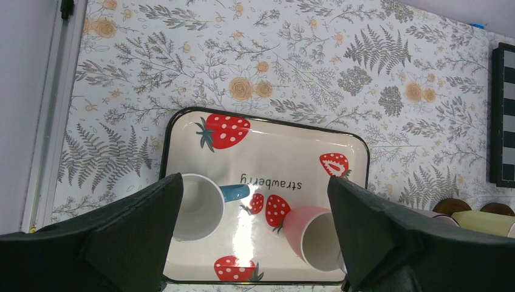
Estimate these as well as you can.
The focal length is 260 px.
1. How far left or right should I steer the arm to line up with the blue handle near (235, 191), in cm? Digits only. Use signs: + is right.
-2.8
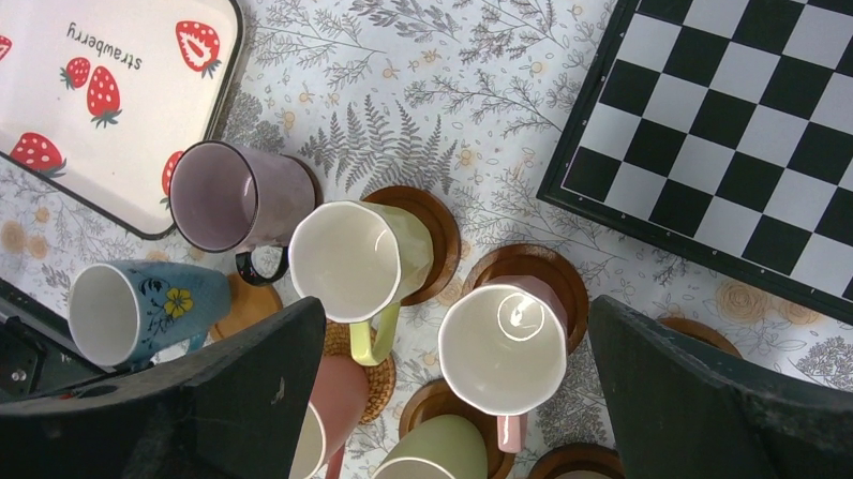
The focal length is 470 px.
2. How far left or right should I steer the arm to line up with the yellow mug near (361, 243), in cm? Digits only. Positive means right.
-7.9
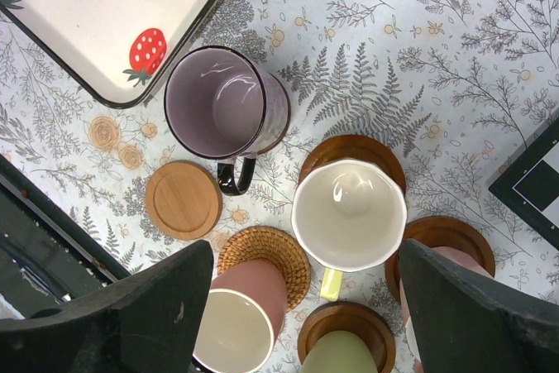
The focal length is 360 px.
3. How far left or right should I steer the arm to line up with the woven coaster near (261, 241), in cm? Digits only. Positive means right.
-5.0
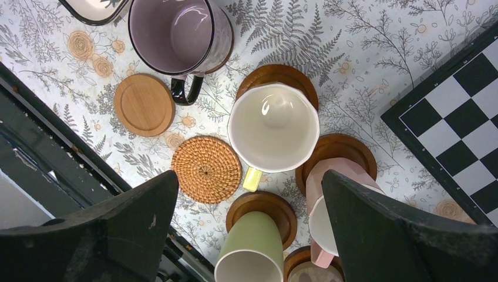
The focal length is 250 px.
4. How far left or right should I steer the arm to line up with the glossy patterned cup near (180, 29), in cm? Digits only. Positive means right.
-9.1
